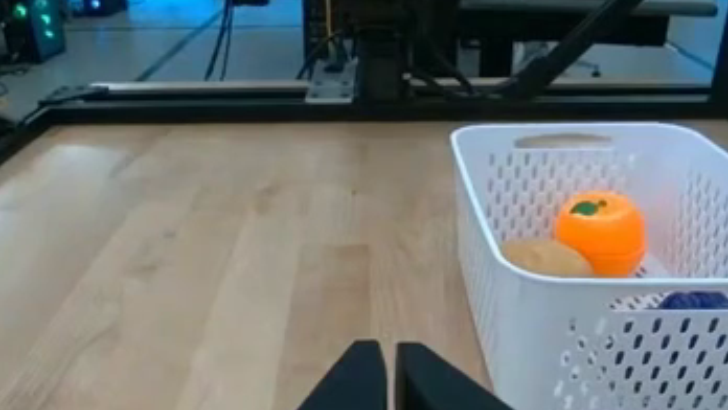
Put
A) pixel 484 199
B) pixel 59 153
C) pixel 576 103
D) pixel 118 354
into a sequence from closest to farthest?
pixel 118 354 → pixel 484 199 → pixel 59 153 → pixel 576 103

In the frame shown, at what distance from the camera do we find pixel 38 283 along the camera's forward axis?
0.44 m

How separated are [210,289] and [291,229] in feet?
0.32

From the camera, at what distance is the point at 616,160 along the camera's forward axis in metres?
0.45

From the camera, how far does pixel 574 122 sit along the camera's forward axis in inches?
29.52

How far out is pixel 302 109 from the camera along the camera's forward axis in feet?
2.46

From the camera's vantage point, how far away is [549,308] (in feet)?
0.90

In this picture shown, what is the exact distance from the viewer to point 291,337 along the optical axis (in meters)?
0.38

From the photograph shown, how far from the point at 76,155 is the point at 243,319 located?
35.9 centimetres

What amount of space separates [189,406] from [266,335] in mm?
70

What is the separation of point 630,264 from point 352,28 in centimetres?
41.0

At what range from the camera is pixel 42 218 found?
53.1 cm

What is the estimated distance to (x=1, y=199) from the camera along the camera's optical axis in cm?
56.7

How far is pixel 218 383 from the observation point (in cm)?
34.6

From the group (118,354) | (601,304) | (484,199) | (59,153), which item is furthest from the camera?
(59,153)

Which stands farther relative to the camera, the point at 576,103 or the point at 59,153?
the point at 576,103

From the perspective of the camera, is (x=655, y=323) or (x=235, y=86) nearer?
(x=655, y=323)

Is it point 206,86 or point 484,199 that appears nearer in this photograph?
point 484,199

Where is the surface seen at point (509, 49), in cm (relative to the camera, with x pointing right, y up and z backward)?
(23.6, 25.3, -114.6)

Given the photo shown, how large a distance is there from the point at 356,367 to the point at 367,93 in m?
0.67

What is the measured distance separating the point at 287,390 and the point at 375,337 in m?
0.07

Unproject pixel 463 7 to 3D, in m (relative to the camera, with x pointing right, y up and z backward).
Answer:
(0.153, 0.306, -1.091)

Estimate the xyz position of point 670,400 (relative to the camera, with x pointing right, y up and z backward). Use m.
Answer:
(0.137, -0.088, -0.303)
